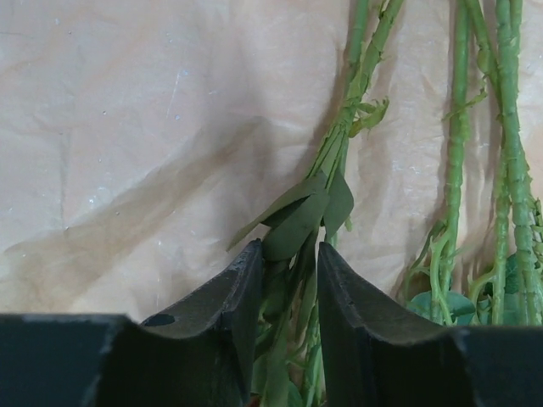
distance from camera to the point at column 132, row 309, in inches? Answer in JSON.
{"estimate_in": 7.2}
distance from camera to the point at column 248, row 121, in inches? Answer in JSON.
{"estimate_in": 5.6}
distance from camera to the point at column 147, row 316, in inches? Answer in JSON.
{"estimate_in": 7.3}
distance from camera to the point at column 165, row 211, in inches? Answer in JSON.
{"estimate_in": 6.1}
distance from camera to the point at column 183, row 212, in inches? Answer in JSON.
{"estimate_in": 6.2}
